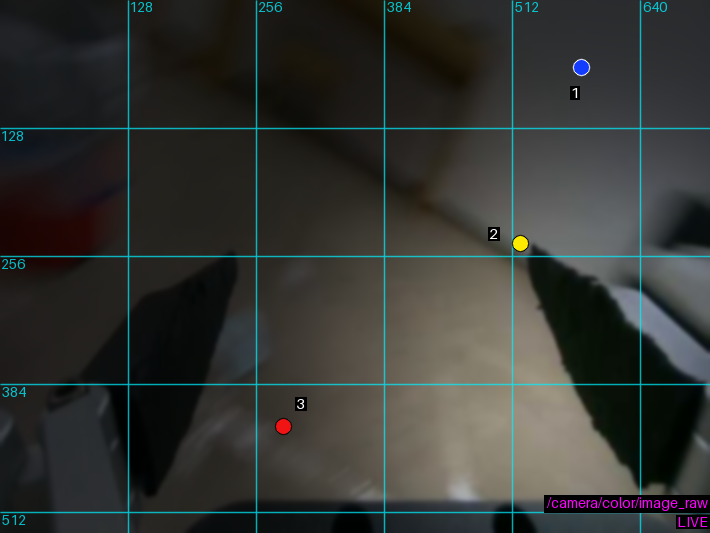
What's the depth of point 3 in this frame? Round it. 0.7 metres.
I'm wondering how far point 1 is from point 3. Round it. Roughly 2.5 metres.
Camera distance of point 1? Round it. It's roughly 2.2 metres from the lens.
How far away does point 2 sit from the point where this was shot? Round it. Close to 2.5 metres.
